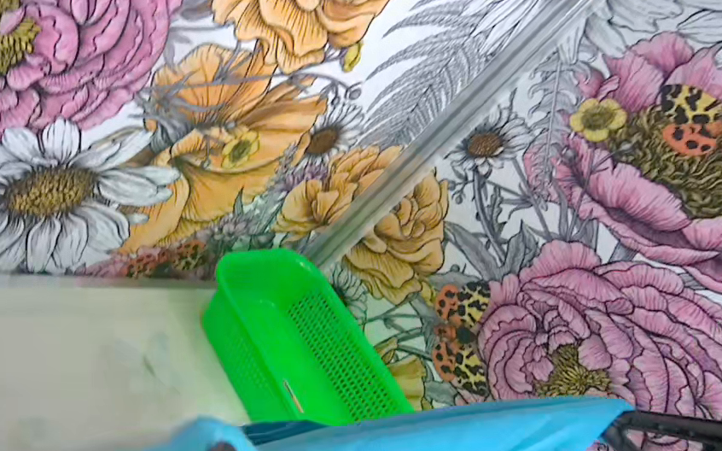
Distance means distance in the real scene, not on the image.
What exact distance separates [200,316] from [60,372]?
0.883 feet

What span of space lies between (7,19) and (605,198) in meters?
0.779

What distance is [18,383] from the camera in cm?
57.5

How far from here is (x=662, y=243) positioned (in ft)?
2.809

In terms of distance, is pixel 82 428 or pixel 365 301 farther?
pixel 365 301

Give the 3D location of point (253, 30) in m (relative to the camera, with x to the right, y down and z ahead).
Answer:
(-0.119, -0.202, 0.612)

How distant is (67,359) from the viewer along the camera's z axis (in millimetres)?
641

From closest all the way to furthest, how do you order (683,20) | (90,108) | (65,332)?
(90,108), (65,332), (683,20)

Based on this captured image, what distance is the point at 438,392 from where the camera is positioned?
3.262 feet

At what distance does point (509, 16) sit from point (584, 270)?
34.2 cm

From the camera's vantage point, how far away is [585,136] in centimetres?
90.5

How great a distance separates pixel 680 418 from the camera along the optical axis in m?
0.448

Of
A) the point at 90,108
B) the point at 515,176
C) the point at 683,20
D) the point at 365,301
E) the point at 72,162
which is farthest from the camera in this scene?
the point at 365,301

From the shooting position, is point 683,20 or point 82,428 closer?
point 82,428

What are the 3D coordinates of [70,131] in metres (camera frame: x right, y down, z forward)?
(-0.312, -0.092, 0.559)

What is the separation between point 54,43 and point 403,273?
69.6 cm

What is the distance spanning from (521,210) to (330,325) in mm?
337

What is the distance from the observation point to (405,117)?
92.9cm

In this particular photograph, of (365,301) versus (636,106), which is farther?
(365,301)

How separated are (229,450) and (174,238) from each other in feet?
2.547

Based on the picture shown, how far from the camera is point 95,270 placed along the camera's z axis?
765 mm

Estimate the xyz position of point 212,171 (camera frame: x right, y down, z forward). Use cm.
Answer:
(-20.3, -6.8, 75.4)

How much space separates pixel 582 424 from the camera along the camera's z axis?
30.1 centimetres
